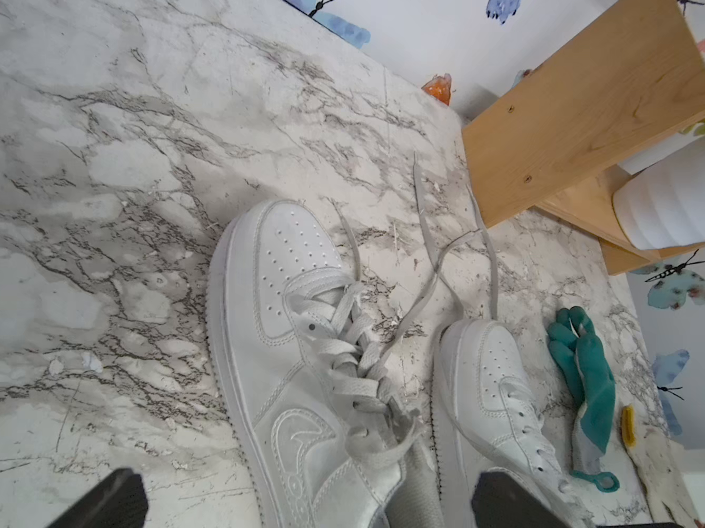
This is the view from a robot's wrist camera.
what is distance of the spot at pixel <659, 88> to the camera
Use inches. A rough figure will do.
14in
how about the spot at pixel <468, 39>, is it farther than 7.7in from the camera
yes
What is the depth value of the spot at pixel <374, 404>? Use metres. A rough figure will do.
0.18m
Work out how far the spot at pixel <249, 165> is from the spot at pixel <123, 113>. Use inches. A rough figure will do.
4in
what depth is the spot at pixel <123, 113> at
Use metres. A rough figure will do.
0.25m
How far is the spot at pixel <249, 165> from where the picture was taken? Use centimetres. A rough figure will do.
30cm
